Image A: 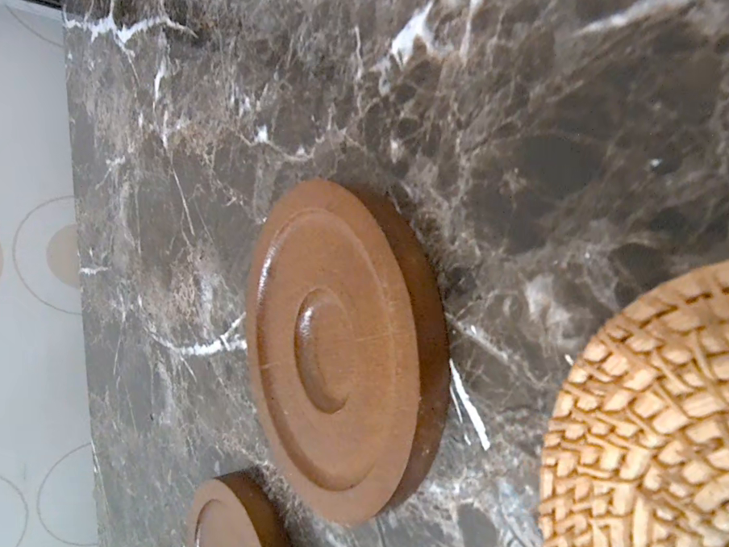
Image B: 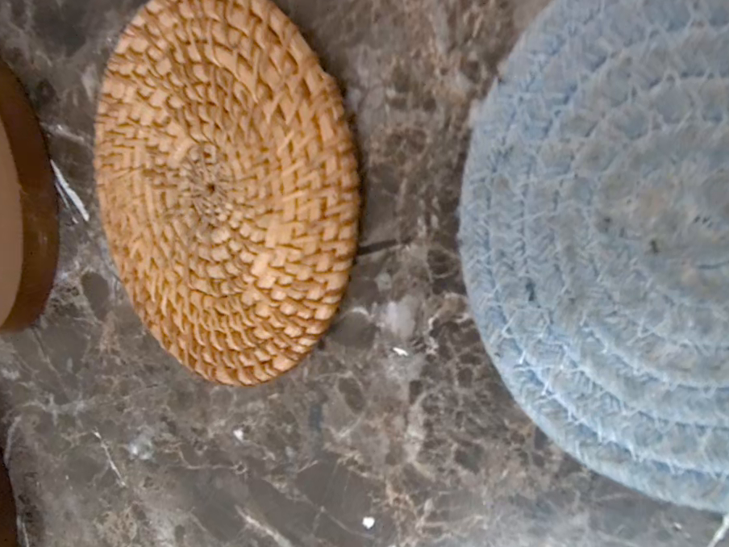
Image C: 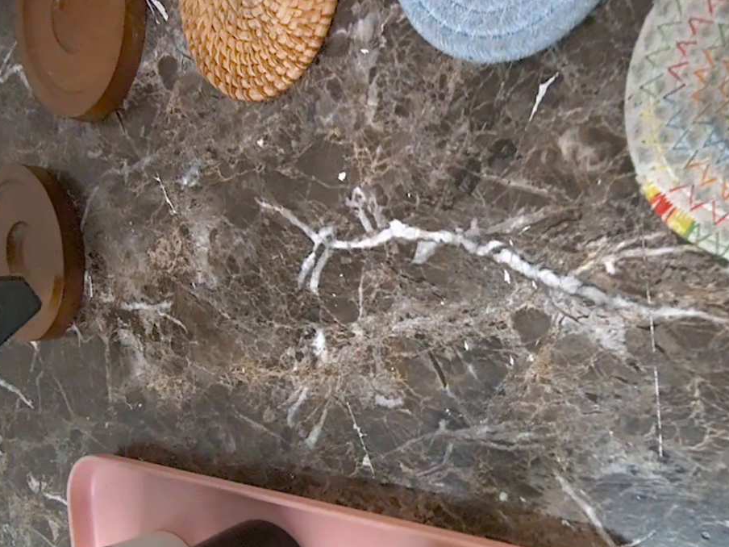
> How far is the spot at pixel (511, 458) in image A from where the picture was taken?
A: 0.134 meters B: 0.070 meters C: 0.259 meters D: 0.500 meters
A
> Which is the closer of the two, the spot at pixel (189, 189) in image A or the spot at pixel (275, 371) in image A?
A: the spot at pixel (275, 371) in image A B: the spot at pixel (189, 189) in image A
A
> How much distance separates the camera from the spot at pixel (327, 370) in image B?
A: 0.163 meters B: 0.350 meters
A
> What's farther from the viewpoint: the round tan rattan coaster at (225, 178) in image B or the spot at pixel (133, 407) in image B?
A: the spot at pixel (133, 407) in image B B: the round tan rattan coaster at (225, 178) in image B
A
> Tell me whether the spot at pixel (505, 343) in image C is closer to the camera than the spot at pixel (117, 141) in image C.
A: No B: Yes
B
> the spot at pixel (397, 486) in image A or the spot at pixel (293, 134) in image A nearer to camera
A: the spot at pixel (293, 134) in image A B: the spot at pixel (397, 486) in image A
B
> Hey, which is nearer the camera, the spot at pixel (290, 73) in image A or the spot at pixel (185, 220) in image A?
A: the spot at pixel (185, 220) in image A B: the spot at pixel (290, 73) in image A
B
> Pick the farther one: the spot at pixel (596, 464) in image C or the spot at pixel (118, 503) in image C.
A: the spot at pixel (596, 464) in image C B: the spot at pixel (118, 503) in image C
B
